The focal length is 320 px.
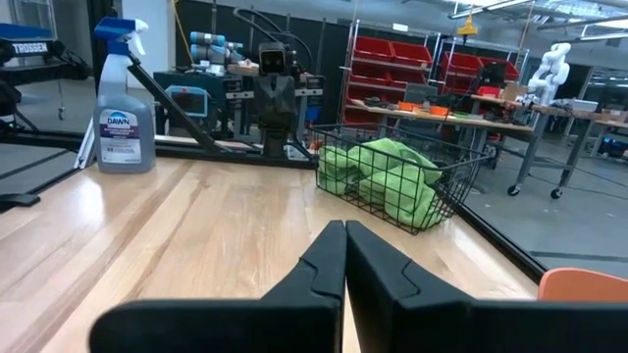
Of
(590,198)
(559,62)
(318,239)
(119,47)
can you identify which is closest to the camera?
(318,239)

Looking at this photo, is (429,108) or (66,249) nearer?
(66,249)

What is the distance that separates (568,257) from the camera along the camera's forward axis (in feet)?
6.968

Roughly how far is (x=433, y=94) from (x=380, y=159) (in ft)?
10.725

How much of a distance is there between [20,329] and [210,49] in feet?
9.141

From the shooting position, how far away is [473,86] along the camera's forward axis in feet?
12.650

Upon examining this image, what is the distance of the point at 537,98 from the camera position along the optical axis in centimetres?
300.6

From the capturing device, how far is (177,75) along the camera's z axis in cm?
235.2

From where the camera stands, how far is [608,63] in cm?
420.1

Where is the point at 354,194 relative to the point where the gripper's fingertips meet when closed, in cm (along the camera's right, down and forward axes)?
(6.6, 1.4, 51.5)

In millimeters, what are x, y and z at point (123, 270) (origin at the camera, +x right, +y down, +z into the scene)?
(-212, 102, 348)

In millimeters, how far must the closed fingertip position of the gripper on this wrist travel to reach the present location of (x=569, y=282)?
229

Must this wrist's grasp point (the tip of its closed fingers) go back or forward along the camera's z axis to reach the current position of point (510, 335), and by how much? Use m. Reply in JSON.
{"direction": "back", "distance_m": 0.073}

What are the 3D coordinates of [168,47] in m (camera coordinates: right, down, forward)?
(-1.561, -1.379, 3.344)

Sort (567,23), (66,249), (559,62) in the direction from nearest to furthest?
(66,249) → (559,62) → (567,23)

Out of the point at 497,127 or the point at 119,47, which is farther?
the point at 497,127

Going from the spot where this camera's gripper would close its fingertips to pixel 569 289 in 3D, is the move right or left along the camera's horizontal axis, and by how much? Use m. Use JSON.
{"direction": "right", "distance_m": 0.180}

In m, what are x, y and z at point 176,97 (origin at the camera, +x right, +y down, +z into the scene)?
(-1.019, -0.586, 2.312)

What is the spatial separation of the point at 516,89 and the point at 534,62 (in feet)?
4.105

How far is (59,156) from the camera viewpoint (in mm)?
627

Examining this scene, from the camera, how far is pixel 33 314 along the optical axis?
281 mm

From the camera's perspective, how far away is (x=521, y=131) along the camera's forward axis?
10.128ft

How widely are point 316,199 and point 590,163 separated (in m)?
5.787

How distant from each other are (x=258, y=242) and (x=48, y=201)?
12.65 inches

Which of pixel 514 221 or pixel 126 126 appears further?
pixel 514 221

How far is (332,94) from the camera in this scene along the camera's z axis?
3.795 metres

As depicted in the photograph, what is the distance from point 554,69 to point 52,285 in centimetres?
370.8
